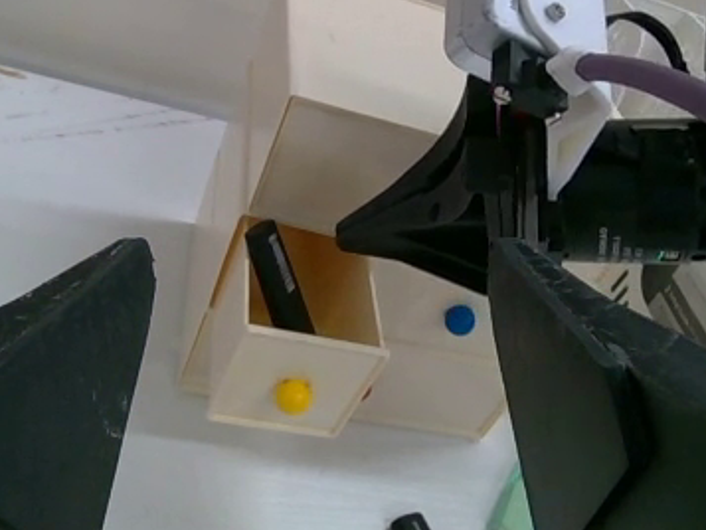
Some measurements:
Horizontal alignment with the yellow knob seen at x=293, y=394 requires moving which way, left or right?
left
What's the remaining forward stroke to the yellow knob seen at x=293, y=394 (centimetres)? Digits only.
7.5
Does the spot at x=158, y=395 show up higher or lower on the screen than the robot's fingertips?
lower
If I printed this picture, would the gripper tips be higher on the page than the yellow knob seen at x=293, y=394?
yes
